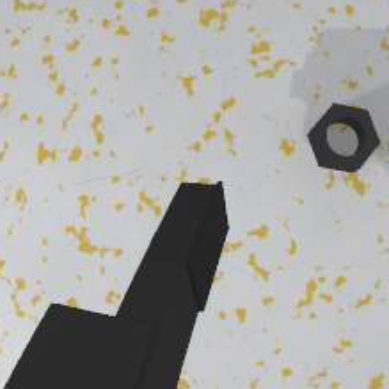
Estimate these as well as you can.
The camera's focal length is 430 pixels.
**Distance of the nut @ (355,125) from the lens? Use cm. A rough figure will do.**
Estimated at 21 centimetres.

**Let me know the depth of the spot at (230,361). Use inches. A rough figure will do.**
That's 9 inches.

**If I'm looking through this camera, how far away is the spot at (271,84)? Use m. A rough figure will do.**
I'd say 0.23 metres.

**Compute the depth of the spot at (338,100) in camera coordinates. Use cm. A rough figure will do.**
Approximately 22 centimetres.

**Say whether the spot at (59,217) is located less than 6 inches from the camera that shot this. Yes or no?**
No.

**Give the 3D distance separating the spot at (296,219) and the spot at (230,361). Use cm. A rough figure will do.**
I get 9 centimetres.

